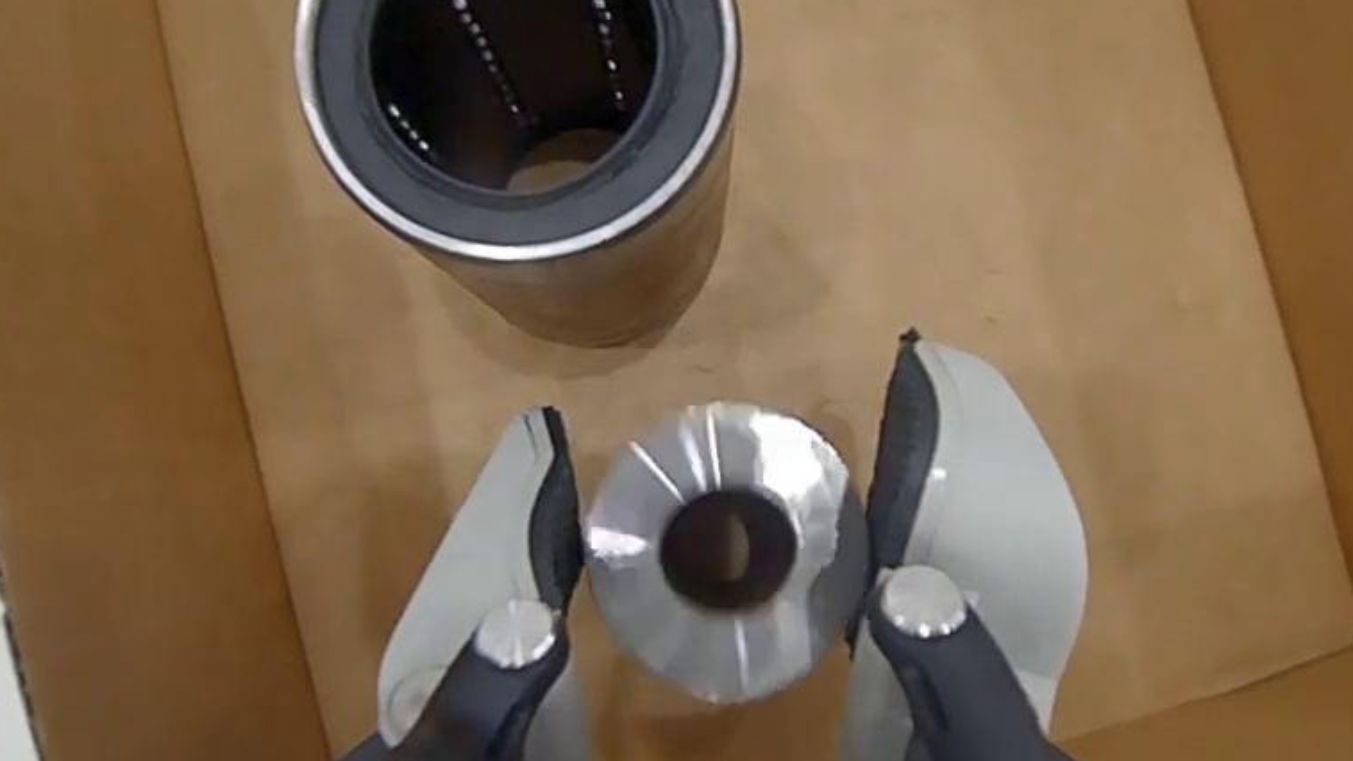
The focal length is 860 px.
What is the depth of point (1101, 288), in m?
0.165
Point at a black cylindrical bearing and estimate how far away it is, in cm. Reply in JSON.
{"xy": [519, 18], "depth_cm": 11.8}
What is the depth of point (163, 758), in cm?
11.3
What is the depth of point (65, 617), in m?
0.103
